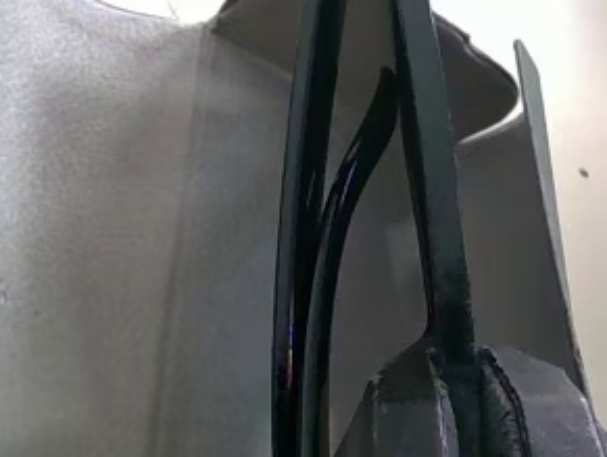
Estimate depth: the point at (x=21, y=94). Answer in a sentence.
Measured from the camera, the point at (x=21, y=94) is 4.8 inches away.
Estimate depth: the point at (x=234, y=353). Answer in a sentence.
Measured from the camera, the point at (x=234, y=353) is 4.7 inches away.
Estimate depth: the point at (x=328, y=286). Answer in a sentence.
Measured from the camera, the point at (x=328, y=286) is 4.9 inches away.
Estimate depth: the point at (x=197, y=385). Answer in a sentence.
Measured from the camera, the point at (x=197, y=385) is 4.6 inches away.
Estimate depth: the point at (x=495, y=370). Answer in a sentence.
Measured from the camera, the point at (x=495, y=370) is 3.2 inches away.
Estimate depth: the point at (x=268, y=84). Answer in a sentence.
Measured from the camera, the point at (x=268, y=84) is 5.8 inches away.
